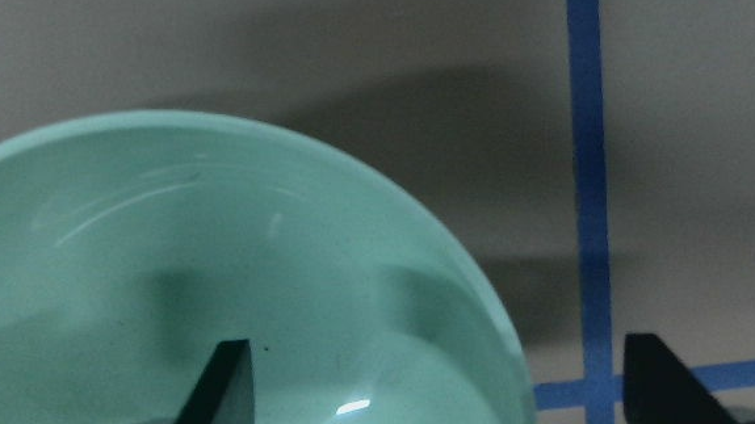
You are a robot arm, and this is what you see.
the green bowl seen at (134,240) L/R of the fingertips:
left
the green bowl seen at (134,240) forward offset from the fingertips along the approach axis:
19 millimeters
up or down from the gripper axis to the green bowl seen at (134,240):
up
